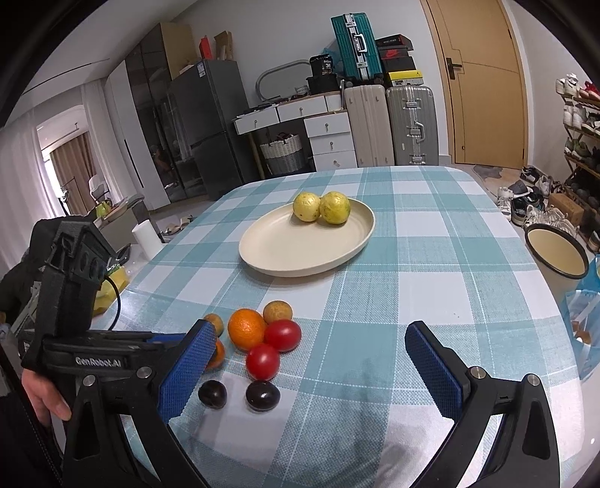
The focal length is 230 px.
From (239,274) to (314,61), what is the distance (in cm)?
177.0

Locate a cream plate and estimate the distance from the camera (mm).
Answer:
(285,248), 332 mm

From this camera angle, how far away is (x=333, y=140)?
1595mm

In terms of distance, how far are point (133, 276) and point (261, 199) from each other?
0.519m

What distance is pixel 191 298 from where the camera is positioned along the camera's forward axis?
11.55 inches

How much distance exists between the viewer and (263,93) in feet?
5.824

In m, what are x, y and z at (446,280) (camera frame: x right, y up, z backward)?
(0.145, -0.022, -0.218)

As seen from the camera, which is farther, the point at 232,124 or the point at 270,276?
the point at 232,124

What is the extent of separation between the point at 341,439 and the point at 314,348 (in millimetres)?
87

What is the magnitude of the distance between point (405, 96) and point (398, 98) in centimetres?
5.1

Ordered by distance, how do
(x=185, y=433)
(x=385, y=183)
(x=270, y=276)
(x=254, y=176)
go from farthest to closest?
1. (x=254, y=176)
2. (x=385, y=183)
3. (x=270, y=276)
4. (x=185, y=433)

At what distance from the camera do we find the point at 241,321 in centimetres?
19.2

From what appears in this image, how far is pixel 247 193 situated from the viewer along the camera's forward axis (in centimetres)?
61.7

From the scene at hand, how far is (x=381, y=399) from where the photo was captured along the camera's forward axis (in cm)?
14.4

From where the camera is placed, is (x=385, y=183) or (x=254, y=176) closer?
(x=385, y=183)

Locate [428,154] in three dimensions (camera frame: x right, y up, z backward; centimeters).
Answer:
(85.5, 76.7, -139.5)

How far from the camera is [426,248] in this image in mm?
266

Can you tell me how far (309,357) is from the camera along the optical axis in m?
0.190
